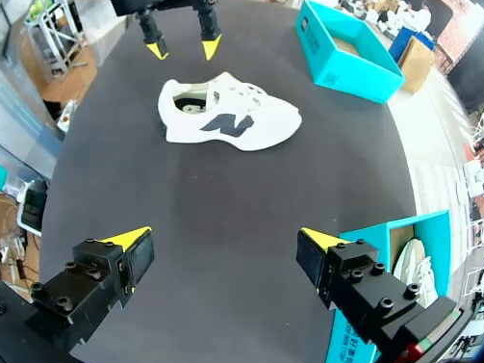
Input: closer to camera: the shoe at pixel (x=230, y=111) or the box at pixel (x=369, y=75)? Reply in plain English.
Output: In this photo, of the shoe at pixel (x=230, y=111) and the box at pixel (x=369, y=75), the one closer to the camera is the shoe.
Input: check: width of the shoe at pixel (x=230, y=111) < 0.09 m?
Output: No.
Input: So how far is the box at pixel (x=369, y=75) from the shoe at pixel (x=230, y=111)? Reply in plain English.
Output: distance from the box at pixel (x=369, y=75) to the shoe at pixel (x=230, y=111) is roughly 44.9 cm
